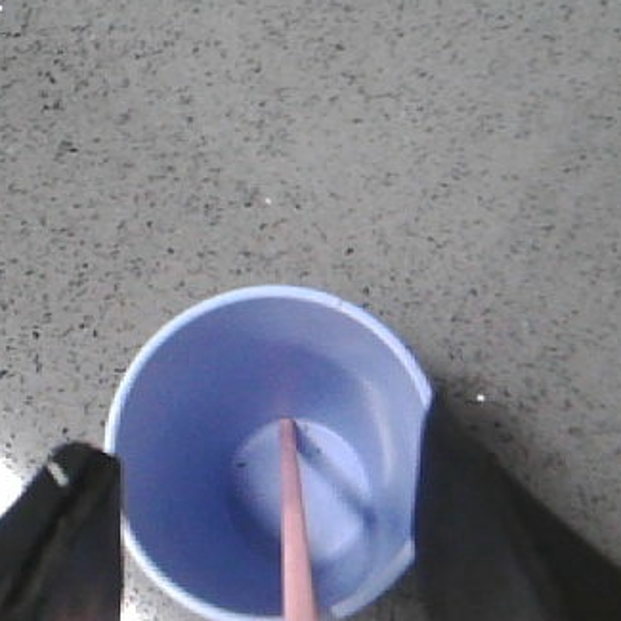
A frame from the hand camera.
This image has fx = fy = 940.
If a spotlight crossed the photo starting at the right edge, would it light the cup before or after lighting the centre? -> after
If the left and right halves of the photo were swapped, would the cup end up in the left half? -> no
